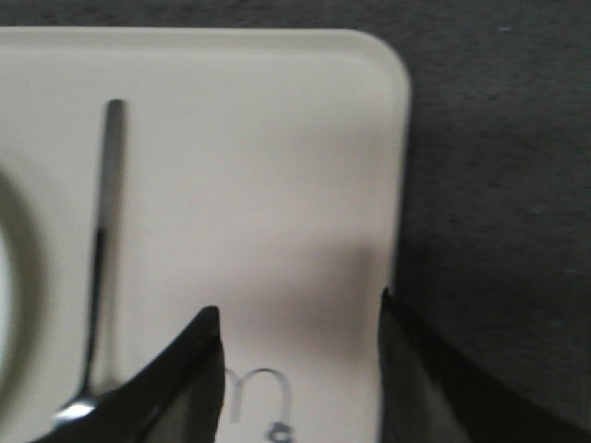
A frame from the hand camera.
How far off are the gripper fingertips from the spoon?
13.8 centimeters
